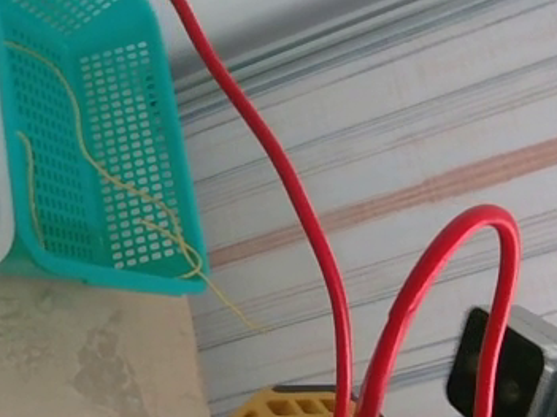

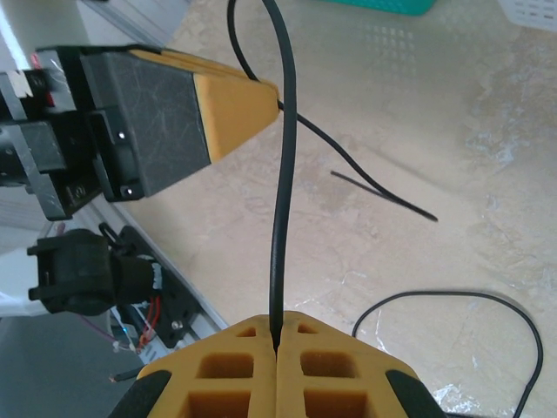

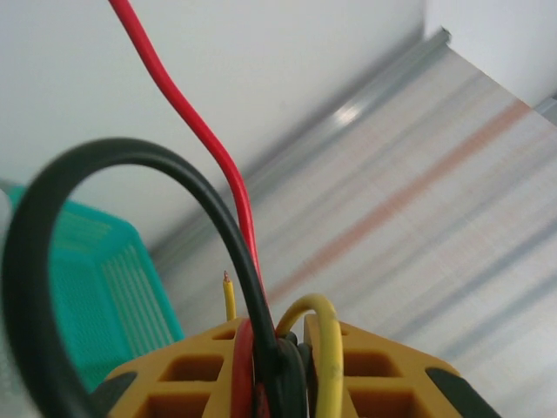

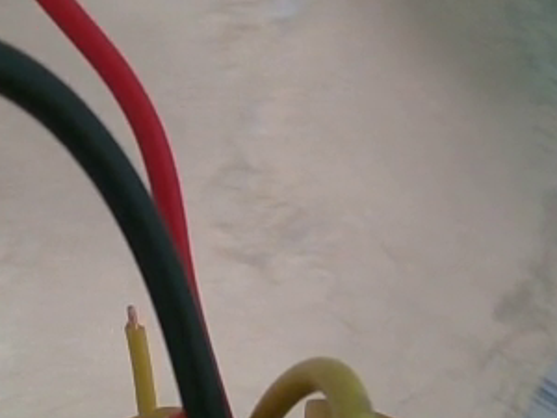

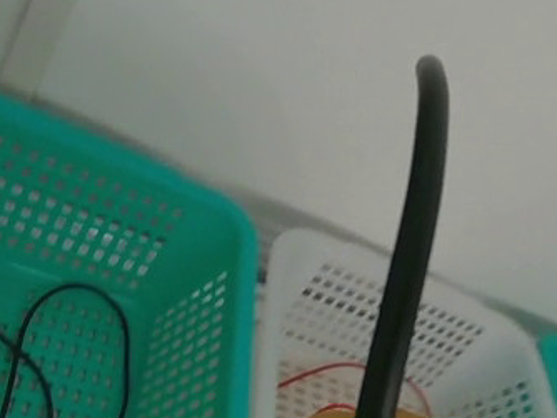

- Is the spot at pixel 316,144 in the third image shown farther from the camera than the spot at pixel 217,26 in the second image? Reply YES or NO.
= YES
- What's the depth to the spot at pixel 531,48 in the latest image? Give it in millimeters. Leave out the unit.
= 447
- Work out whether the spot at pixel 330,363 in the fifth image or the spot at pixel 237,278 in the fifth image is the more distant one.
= spot at pixel 330,363 in the fifth image
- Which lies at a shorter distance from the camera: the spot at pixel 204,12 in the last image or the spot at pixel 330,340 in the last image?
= spot at pixel 204,12 in the last image
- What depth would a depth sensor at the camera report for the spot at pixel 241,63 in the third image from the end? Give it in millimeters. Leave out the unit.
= 640
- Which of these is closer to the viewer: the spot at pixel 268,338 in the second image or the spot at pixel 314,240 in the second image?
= spot at pixel 268,338 in the second image
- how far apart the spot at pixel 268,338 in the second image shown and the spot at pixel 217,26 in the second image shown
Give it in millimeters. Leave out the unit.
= 557
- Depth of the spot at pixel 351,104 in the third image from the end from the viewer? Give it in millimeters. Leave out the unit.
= 854
